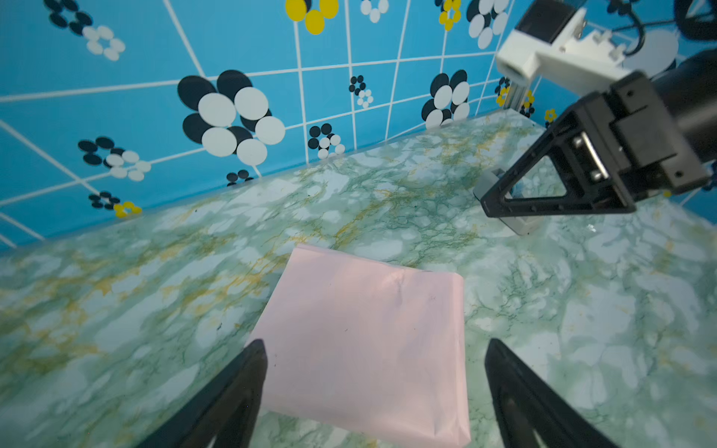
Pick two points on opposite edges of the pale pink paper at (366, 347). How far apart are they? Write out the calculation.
Actual size ≈ 19.8 cm
Edges: (255, 326), (464, 366)
Size in pixels = √((464 - 255)² + (366 - 326)²) = 213 px
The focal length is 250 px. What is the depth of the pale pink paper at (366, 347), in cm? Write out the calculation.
Distance from the camera = focal length × actual size / size in pixels = 250 × 19.8 / 213 = 23.2 cm
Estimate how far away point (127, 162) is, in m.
0.424
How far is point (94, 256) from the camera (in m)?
0.387
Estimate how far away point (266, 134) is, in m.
0.500
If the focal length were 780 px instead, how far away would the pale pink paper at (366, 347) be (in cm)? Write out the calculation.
Distance from the camera = focal length × actual size / size in pixels = 780 × 19.8 / 213 = 72.5 cm
